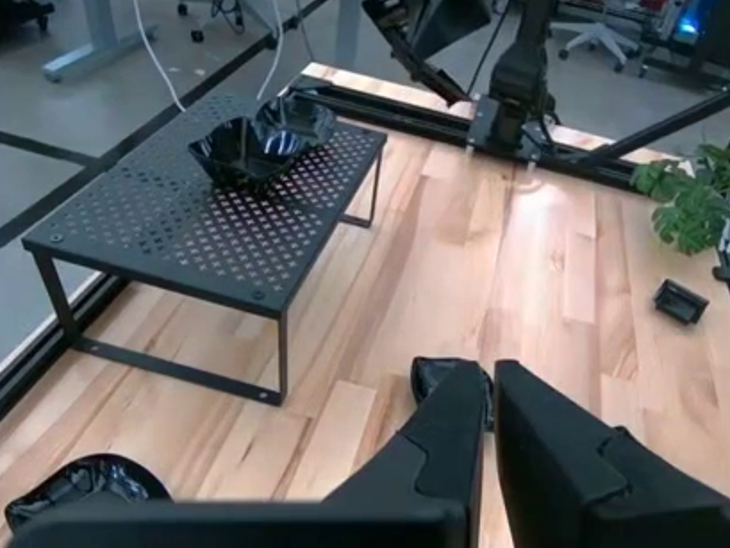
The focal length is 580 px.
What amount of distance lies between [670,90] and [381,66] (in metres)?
1.942

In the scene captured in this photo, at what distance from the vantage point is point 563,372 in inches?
24.18

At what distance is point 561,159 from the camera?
932mm

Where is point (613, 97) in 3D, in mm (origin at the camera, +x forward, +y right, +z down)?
(3362, 1505, -1074)

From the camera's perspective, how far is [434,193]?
85.2cm

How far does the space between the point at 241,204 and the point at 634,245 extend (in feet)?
1.869

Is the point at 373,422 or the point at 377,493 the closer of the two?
the point at 377,493

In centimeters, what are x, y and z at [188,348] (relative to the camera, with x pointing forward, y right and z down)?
(59.3, -17.1, 7.4)

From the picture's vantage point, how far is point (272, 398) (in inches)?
21.83

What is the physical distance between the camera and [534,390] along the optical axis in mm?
87

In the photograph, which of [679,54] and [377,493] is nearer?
[377,493]

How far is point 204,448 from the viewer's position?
1.679 feet

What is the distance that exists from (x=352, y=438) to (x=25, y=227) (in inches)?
71.86

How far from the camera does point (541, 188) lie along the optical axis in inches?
35.39

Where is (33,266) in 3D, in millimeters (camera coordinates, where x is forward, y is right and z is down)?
(1857, -983, -19)

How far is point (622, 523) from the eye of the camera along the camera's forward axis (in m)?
0.050

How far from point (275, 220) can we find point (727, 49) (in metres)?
4.158

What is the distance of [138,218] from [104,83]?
101.64 inches

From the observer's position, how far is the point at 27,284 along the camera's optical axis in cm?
179.6

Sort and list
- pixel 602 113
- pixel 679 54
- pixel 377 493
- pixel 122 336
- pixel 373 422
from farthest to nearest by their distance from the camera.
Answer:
1. pixel 679 54
2. pixel 602 113
3. pixel 122 336
4. pixel 373 422
5. pixel 377 493

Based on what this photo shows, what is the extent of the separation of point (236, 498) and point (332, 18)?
11.546ft

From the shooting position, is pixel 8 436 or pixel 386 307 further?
pixel 386 307

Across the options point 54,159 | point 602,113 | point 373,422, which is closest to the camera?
point 373,422
